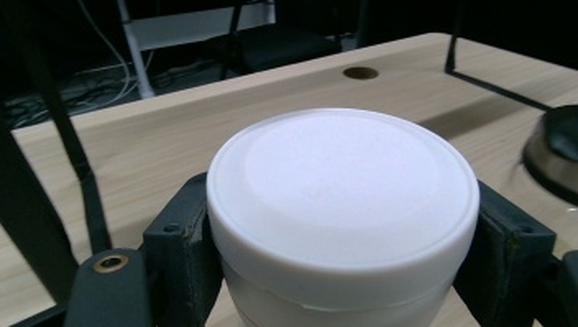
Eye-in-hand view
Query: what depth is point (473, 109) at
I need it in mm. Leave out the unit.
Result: 400
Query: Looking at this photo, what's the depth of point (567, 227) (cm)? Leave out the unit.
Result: 15
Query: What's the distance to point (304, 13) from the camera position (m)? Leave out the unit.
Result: 1.84
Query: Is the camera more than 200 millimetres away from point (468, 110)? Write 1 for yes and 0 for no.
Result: 1
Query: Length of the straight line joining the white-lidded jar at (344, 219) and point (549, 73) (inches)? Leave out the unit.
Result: 22
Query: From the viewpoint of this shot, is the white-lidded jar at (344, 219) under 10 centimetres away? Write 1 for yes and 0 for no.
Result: 1
